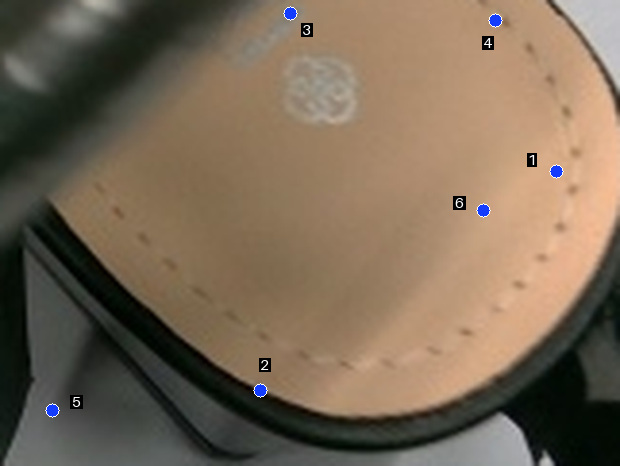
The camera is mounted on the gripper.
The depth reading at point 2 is 7.3 centimeters.
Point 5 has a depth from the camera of 11.6 centimeters.
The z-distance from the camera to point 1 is 8.4 centimeters.
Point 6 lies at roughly 8.2 centimeters from the camera.
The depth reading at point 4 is 9.0 centimeters.
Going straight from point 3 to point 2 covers 4.0 centimeters.
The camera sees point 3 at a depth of 8.9 centimeters.
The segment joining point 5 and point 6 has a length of 6.9 centimeters.
